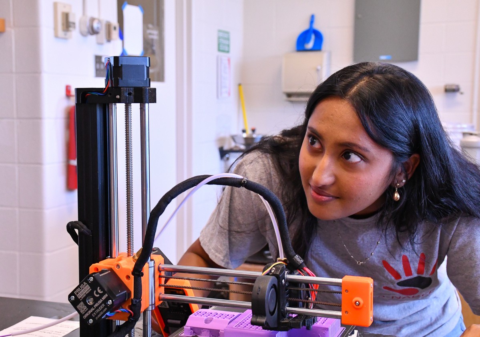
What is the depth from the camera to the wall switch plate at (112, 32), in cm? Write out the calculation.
Edges: (109, 21), (109, 41)
True size across the view: about 8.2 cm
Size in pixels = 41 - 21 = 20 px
Focal length: about 530 px
Depth = focal length * true size / size in pixels = 530 * 8.2 / 20 = 217.3 cm
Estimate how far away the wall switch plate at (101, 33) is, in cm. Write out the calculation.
Edges: (100, 19), (100, 44)
True size across the view: about 10.1 cm
Size in pixels = 44 - 19 = 25 px
Depth = focal length * true size / size in pixels = 530 * 10.1 / 25 = 214.1 cm
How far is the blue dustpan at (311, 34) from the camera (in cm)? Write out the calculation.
Edges: (312, 14), (311, 50)
True size across the view: about 21.9 cm
Size in pixels = sqrt((312 - 311)^2 + (50 - 14)^2) = 36 px
Depth = focal length * true size / size in pixels = 530 * 21.9 / 36 = 322.4 cm
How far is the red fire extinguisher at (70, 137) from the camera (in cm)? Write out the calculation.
Edges: (70, 86), (72, 191)
True size across the view: about 39.0 cm
Size in pixels = sqrt((72 - 70)^2 + (191 - 86)^2) = 105 px
Depth = focal length * true size / size in pixels = 530 * 39.0 / 105 = 196.9 cm
